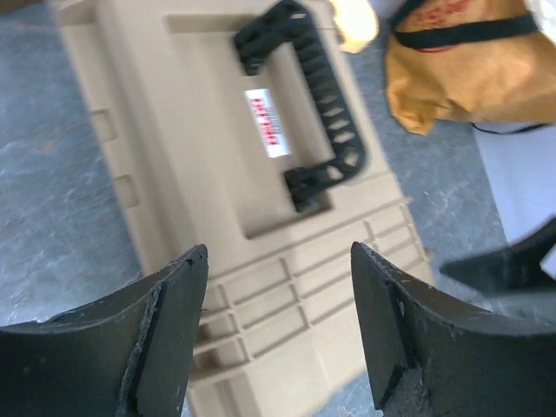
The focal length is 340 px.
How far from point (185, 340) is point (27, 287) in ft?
1.05

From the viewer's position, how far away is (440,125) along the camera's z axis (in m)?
0.74

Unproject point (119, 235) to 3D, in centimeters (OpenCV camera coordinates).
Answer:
(-18.8, 3.0, 38.9)

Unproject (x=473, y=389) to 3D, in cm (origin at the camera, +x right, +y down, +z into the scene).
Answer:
(3.3, 3.1, 5.9)

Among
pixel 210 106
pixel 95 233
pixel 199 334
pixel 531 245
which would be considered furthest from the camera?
pixel 95 233

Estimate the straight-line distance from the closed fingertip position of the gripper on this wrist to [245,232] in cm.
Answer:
9.8

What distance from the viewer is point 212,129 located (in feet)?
0.83

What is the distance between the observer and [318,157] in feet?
0.91

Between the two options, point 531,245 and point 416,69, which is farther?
point 416,69

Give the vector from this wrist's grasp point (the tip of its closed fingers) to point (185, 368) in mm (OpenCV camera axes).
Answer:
(-31, 34, -35)

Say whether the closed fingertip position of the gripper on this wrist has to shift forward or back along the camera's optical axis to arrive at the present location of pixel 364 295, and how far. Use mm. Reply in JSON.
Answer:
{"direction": "back", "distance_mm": 24}

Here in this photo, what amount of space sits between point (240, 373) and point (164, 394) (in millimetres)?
120

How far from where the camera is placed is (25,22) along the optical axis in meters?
0.39

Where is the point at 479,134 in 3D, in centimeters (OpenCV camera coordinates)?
(47.0, -18.1, 81.0)

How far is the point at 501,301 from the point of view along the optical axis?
25.3 cm

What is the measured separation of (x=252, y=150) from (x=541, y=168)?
739 millimetres

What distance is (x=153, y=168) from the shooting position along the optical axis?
0.23m

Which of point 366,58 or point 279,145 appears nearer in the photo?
point 279,145

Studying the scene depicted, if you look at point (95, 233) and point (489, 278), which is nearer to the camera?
point (489, 278)

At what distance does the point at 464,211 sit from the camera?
71.4 cm

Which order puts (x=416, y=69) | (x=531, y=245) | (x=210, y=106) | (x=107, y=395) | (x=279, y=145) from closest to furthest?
(x=107, y=395), (x=210, y=106), (x=279, y=145), (x=531, y=245), (x=416, y=69)

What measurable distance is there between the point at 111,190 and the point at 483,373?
1.367 ft

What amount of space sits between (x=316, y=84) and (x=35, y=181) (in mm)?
319

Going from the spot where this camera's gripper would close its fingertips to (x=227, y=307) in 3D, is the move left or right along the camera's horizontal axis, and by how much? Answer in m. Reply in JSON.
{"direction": "left", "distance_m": 0.033}

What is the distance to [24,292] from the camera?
337 millimetres

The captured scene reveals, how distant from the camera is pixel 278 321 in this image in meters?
0.23
